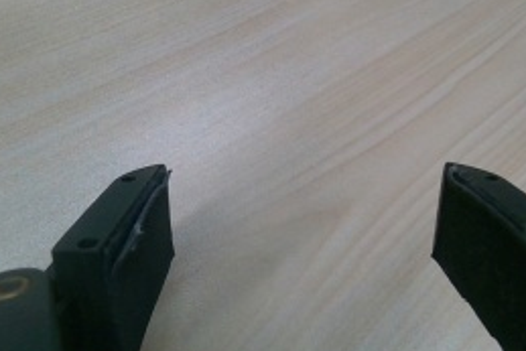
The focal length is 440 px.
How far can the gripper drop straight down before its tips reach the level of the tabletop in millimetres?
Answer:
28 mm
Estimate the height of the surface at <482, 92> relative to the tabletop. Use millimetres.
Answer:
0 mm
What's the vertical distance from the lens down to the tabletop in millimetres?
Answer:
129 mm
